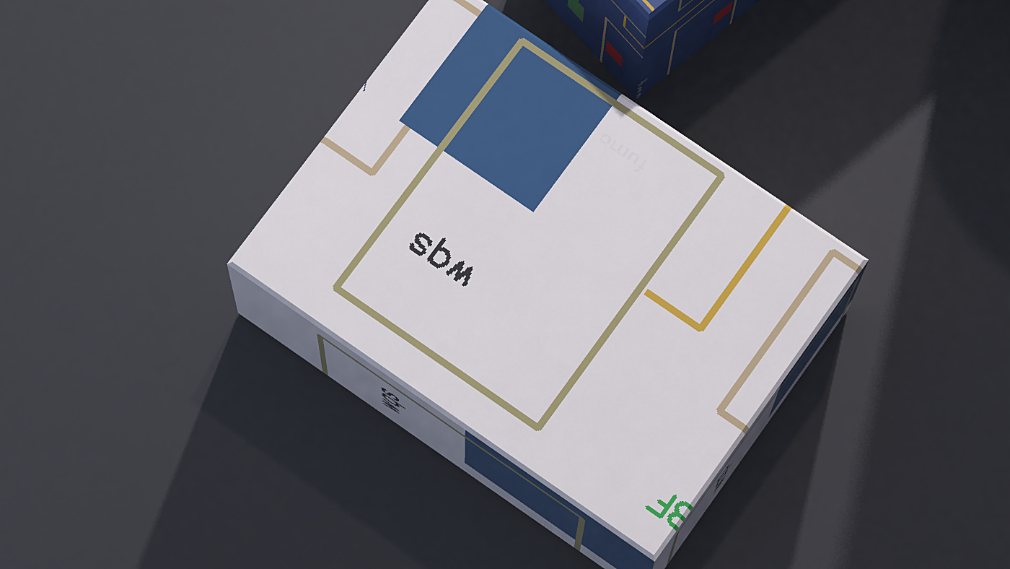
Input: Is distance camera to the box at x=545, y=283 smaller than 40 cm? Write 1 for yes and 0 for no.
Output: 0
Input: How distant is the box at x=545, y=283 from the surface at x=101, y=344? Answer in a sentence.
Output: A straight line from the surface at x=101, y=344 to the box at x=545, y=283 would be 9.7 cm long.
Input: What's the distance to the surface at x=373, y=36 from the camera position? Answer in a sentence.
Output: The surface at x=373, y=36 lies at roughly 71.8 cm from the camera.
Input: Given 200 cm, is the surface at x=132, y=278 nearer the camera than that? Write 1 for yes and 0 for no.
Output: 1
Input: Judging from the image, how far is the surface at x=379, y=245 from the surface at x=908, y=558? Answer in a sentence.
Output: The straight-line distance between the surface at x=379, y=245 and the surface at x=908, y=558 is 12.5 cm.
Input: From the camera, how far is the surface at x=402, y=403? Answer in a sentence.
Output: The distance from the camera to the surface at x=402, y=403 comes out to 67.3 cm.
